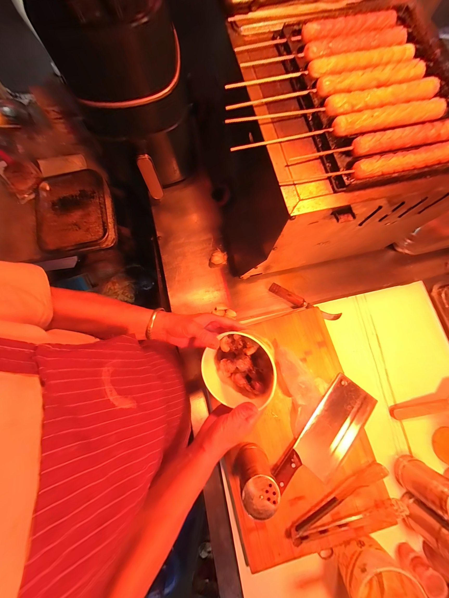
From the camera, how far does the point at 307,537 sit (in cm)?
38.5

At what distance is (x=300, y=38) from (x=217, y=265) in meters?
0.414

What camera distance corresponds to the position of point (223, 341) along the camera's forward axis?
1.106 ft

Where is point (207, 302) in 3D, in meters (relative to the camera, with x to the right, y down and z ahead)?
(-0.045, 0.008, 0.528)

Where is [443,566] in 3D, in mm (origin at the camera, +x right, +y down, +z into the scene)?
(403, 492, 373)

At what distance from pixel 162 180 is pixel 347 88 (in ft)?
1.403

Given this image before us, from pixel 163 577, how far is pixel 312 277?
1150 millimetres

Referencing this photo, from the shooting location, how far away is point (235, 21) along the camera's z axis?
0.321m

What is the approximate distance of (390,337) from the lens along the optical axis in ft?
1.628

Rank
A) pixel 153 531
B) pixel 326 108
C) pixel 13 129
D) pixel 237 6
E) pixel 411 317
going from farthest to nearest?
pixel 13 129 > pixel 411 317 > pixel 237 6 > pixel 326 108 > pixel 153 531

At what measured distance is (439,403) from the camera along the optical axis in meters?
0.435

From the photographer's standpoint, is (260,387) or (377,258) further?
(377,258)

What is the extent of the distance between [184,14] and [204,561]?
1.798 m

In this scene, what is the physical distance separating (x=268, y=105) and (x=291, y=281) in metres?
0.372

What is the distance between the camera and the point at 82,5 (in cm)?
29.3

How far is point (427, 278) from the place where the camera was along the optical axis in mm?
542

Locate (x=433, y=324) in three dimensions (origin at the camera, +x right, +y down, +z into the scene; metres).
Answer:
(0.508, 0.062, 0.494)

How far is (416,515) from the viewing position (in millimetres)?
391

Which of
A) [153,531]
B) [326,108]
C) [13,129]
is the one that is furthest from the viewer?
[13,129]

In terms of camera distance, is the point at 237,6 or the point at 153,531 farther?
the point at 237,6

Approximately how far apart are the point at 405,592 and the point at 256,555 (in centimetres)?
26.4

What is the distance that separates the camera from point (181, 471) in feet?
0.965

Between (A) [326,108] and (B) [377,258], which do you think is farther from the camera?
(B) [377,258]
